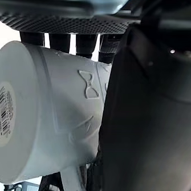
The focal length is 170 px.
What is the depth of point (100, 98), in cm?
9.2
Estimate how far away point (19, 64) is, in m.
0.084
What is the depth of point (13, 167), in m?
0.077
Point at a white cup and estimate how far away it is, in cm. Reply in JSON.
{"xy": [38, 109], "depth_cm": 7.0}
